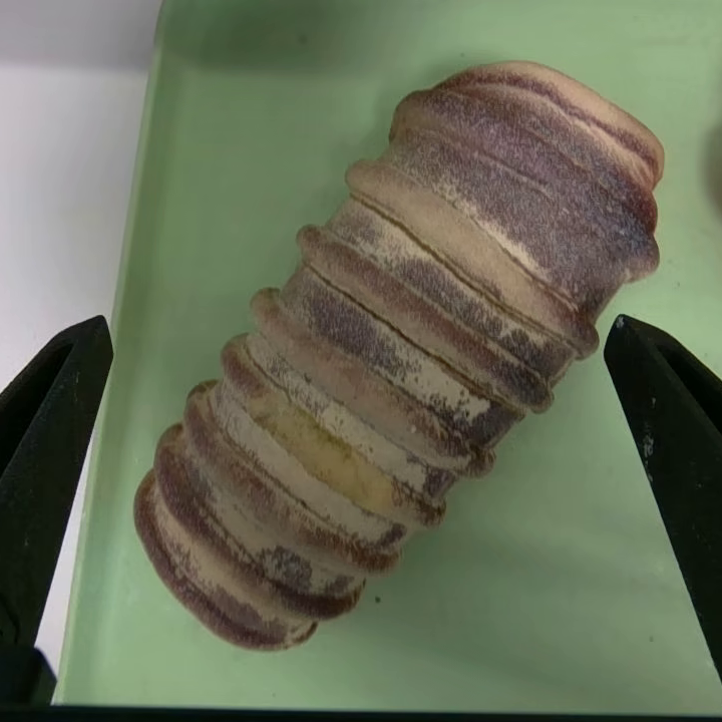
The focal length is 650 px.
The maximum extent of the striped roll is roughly 5.9 inches.
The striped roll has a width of 2.4 inches.
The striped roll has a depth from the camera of 5.4 inches.
